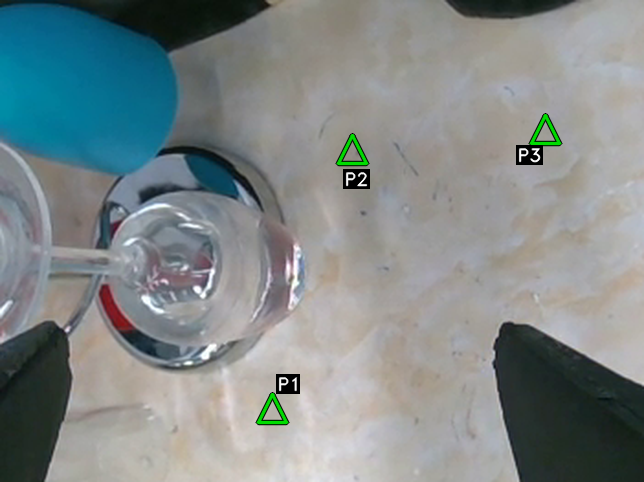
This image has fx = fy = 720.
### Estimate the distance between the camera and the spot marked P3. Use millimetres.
368

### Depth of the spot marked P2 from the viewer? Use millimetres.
418

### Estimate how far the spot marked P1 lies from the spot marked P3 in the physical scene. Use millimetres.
223

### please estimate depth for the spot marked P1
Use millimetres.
434

